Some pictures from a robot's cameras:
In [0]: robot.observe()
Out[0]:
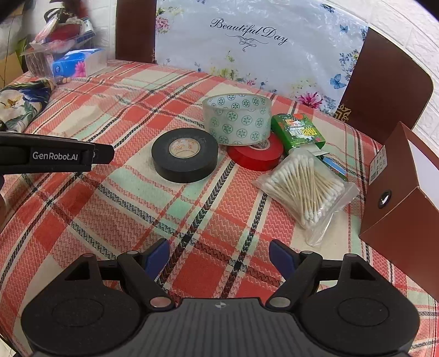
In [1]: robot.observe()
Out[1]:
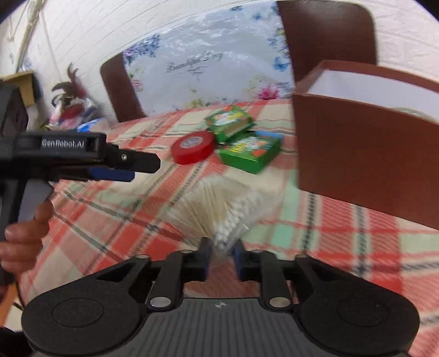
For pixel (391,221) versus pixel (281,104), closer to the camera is pixel (391,221).
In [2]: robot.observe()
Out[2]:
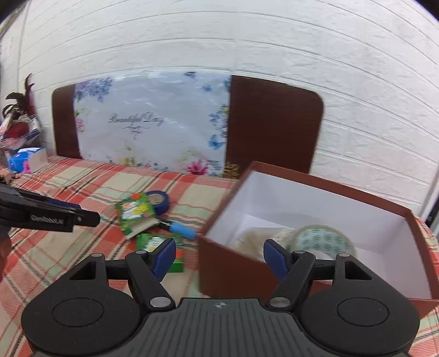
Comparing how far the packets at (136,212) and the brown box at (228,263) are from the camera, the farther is the packets.
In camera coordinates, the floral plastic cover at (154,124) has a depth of 45 centimetres.
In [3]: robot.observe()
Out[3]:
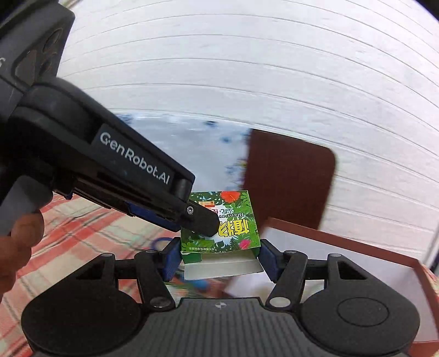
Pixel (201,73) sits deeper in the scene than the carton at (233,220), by 30 centimetres.
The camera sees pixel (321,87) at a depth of 38 centimetres.
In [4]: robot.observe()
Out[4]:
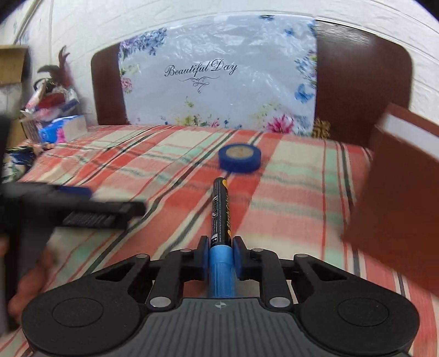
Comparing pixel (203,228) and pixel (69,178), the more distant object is pixel (69,178).
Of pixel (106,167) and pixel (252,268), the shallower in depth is pixel (252,268).
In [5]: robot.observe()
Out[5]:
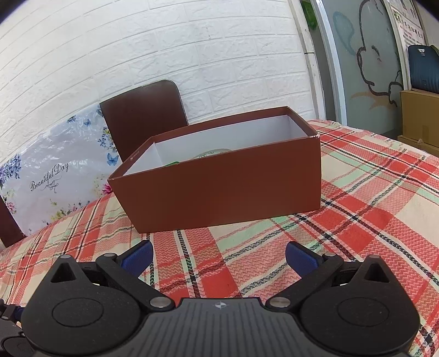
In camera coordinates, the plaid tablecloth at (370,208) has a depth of 20 centimetres.
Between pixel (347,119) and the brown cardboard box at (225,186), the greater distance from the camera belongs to pixel (347,119).
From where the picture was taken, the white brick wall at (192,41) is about 45 centimetres away.
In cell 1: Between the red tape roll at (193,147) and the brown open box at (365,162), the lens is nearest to the brown open box.
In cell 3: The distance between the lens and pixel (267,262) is 11 centimetres.
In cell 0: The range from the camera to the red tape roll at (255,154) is 23 centimetres.
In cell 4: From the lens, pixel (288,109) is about 34 centimetres away.
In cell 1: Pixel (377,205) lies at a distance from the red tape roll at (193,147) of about 24 centimetres.
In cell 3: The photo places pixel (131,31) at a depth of 44 centimetres.
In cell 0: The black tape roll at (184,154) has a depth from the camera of 21 centimetres.
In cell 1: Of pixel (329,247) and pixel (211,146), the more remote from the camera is pixel (211,146).
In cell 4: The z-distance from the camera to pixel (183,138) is 34 centimetres.
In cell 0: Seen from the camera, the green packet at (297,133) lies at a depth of 24 centimetres.
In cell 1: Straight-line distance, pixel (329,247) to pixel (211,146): 21 centimetres.
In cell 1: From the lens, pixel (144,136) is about 42 centimetres away.
